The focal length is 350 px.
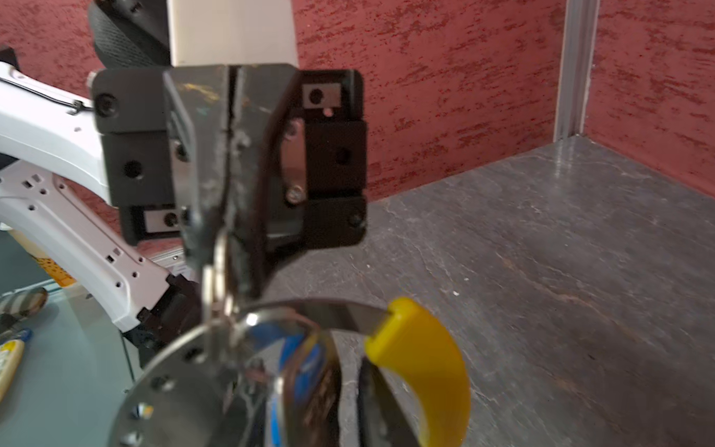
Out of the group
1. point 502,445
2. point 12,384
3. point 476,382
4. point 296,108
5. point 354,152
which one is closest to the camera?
point 296,108

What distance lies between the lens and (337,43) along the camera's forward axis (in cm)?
58.3

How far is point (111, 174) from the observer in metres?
0.120

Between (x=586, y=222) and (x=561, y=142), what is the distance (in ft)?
0.768

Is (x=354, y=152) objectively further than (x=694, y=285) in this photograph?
No

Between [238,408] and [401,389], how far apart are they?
0.390m

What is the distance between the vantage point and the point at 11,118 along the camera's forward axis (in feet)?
0.761

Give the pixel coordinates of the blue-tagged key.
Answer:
(307, 380)

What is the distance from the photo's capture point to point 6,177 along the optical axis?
11.36 inches

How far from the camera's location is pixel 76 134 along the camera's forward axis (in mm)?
231

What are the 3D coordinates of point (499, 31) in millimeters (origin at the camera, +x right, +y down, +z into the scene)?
(257, -332, 654)

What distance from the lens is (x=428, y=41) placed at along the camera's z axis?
627 mm

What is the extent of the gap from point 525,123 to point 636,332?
1.490ft

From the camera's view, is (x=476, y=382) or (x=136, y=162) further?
(x=476, y=382)

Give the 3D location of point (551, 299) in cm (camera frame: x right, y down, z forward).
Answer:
(23.7, 8.5, 49.3)

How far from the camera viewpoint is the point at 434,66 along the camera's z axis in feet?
2.149

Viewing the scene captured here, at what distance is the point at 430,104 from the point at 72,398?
0.742 metres

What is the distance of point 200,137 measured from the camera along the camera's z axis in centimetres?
7.3
